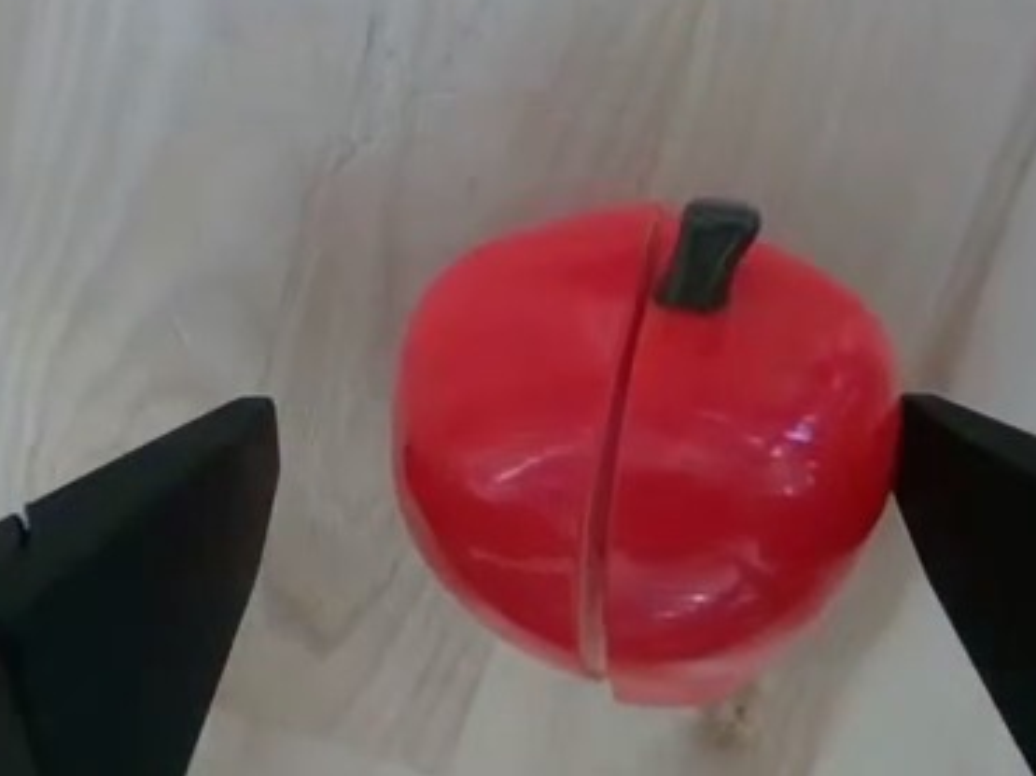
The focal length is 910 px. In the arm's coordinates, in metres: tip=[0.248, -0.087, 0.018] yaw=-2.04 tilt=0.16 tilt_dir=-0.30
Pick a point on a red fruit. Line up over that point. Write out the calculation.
Red fruit: pixel (648, 393)
Spot straight below the gripper: (592, 444)
Offset right in the picture: about 0.005 m
Offset up in the picture: about 0.013 m
Picture right, in the arm's axes = (cos(yaw), sin(yaw)) = (cos(-2.04), sin(-2.04)) = (-0.452, -0.892)
Picture up, in the arm's axes = (-sin(yaw), cos(yaw)) = (0.892, -0.452)
Move = offset right * picture right + offset up * picture up = 0.005 * (-0.452, -0.892) + 0.013 * (0.892, -0.452) = (0.009, -0.010) m
Goal = tip + move = (0.248, -0.087) + (0.009, -0.010) = (0.257, -0.097) m
Length of the move = sqrt(0.009^2 + (-0.010)^2) = 0.013 m
Already lined up (within 0.02 m)? 0.013 < 0.02, so yes
